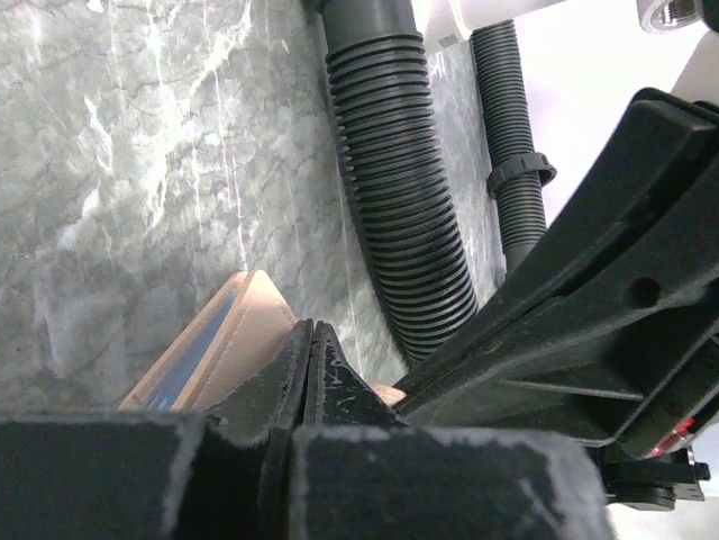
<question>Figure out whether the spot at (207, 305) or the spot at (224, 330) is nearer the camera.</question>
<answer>The spot at (224, 330) is closest.</answer>
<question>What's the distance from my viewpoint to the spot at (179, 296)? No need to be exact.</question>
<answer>I'd estimate 143mm.</answer>
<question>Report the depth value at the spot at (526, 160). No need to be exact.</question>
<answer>496mm from the camera.</answer>
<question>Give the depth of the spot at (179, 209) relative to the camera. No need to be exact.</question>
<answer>Maybe 146mm.</answer>
